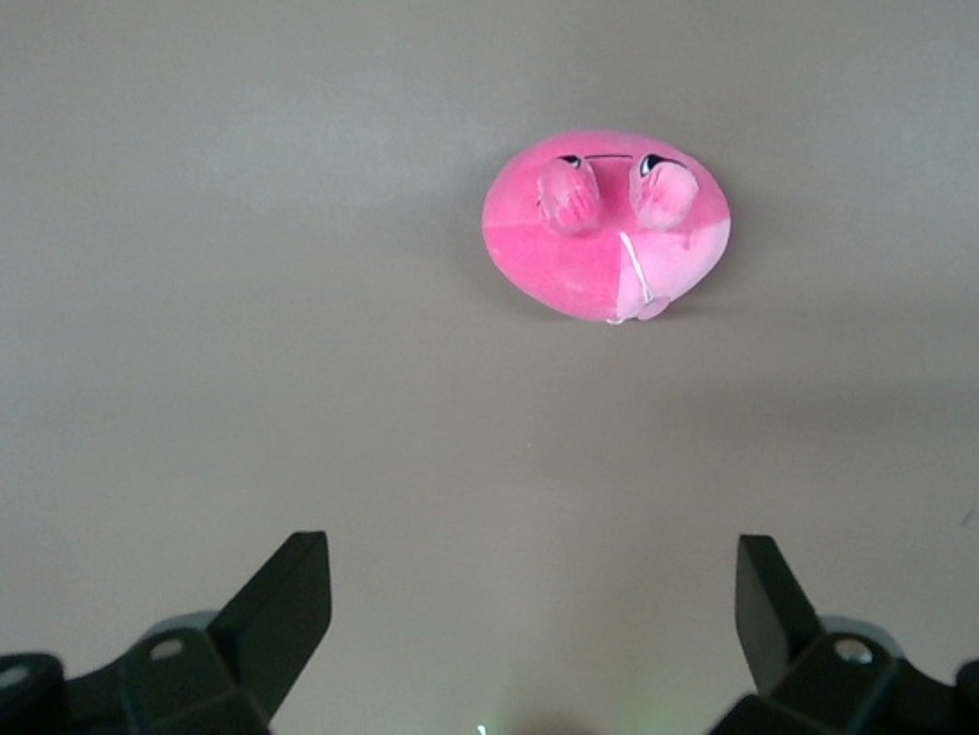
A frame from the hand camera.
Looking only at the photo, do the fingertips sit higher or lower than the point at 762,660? higher
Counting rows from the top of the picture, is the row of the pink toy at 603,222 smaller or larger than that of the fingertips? smaller
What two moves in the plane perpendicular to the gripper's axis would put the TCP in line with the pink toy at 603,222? 0.029 m to the right, 0.098 m up
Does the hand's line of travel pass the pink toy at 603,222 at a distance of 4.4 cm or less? no
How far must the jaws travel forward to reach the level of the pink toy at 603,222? 0.321 m
